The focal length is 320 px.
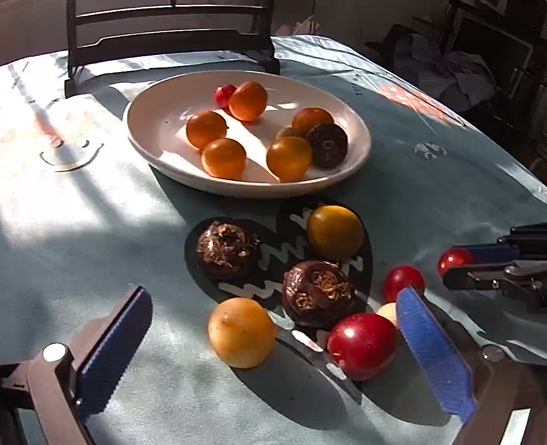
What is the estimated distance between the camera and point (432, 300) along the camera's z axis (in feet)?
0.711

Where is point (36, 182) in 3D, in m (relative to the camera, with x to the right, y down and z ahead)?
(-0.219, -0.033, 0.228)

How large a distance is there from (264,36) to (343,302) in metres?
0.502

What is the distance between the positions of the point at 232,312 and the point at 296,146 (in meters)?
0.157

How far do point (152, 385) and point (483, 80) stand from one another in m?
1.400

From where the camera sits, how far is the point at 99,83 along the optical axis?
0.388 meters

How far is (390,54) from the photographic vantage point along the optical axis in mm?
1100

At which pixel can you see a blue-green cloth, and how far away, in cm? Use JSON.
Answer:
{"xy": [18, 233], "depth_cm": 18.7}

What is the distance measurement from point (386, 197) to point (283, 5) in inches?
42.86

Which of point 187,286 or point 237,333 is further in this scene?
point 187,286

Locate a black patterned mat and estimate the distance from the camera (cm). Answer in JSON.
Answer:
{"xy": [274, 279], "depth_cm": 21.5}

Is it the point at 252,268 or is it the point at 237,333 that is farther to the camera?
the point at 252,268

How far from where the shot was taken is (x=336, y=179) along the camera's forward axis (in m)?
0.246

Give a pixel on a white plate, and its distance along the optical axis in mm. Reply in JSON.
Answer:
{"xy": [151, 131], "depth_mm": 298}

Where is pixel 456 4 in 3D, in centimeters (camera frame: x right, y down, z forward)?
(96.7, -111.1, 113.2)

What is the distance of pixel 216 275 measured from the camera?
0.658 feet

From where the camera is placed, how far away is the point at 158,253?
0.211 metres

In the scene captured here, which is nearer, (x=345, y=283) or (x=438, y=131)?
(x=345, y=283)

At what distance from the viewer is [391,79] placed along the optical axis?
0.563m

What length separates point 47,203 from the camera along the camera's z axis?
21.6 centimetres
